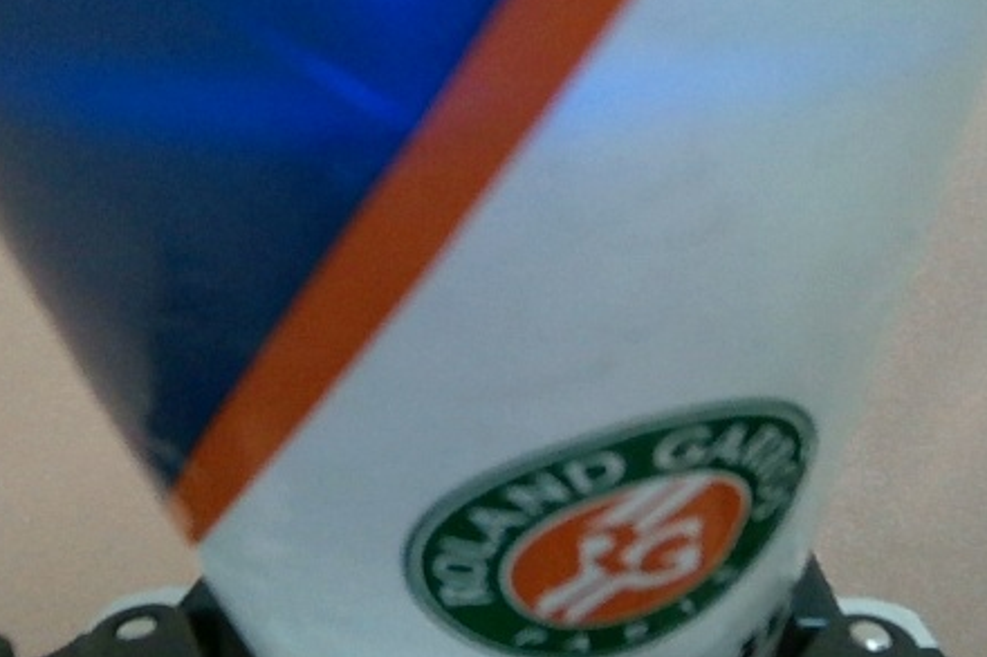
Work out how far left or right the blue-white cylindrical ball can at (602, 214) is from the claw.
right: 12 millimetres

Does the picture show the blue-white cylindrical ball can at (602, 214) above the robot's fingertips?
yes

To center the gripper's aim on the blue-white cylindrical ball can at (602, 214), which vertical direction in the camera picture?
up

